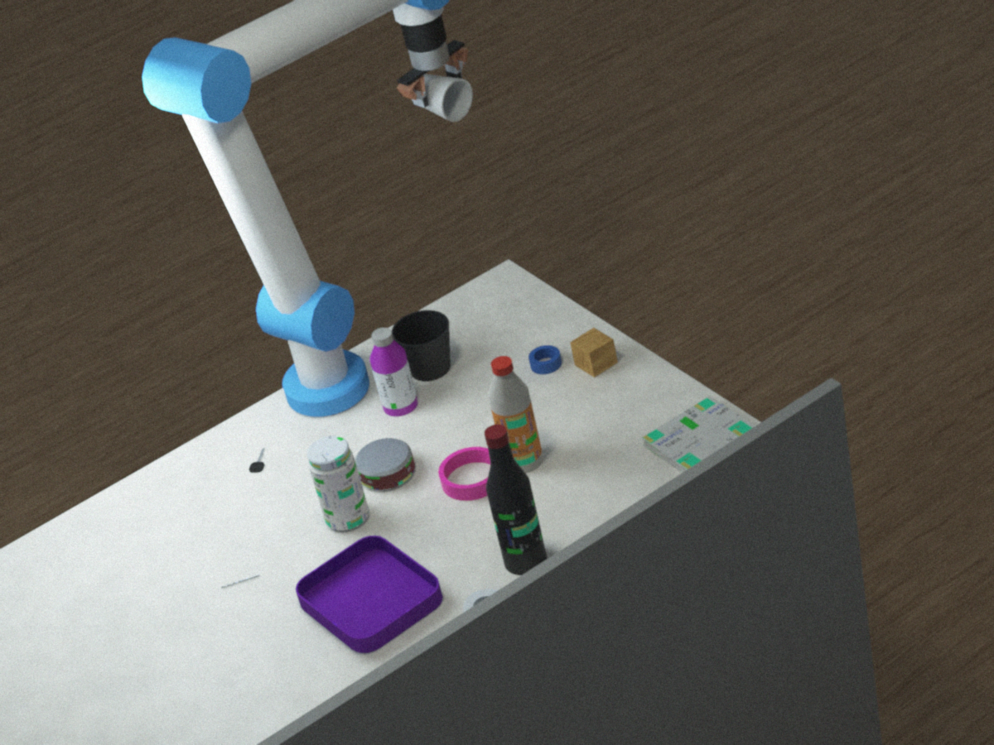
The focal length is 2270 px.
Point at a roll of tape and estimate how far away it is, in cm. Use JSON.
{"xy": [547, 364], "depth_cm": 341.3}
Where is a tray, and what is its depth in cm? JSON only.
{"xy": [369, 593], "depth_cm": 310.3}
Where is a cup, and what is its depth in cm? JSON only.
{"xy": [448, 96], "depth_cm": 355.6}
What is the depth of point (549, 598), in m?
2.866
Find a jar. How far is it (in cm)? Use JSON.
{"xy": [337, 483], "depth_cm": 316.2}
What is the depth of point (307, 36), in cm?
319.3
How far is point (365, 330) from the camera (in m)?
4.934
